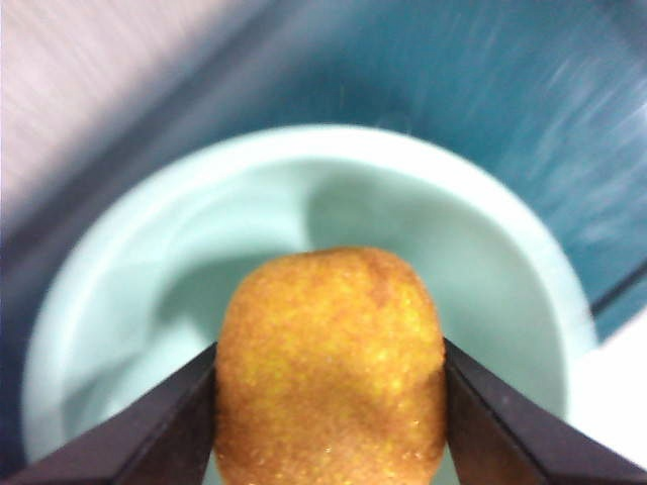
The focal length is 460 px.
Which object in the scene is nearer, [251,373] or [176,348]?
[251,373]

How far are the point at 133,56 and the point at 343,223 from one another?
9.1cm

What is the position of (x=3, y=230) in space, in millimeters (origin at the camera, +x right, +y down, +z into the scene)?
(-112, -4, 157)

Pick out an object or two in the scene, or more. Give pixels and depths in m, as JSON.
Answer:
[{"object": "surrounding dark teal tray", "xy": [566, 112], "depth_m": 0.162}, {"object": "small orange-brown fruit", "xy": [333, 369], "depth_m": 0.094}]

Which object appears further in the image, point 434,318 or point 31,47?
point 31,47

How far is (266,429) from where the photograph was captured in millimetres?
92

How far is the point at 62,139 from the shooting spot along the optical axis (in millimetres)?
158

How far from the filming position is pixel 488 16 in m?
0.157

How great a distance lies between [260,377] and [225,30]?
0.117m

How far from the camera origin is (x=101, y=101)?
0.157 m

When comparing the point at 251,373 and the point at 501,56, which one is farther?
the point at 501,56

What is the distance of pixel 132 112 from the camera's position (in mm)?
156

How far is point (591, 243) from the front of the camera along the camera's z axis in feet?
0.548

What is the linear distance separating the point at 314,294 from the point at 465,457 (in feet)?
0.152

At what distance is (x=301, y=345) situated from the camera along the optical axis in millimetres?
95

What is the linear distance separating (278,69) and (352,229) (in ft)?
0.197

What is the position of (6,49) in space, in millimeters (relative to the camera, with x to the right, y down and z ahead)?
(-109, -65, 153)

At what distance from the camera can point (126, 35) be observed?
15.5cm
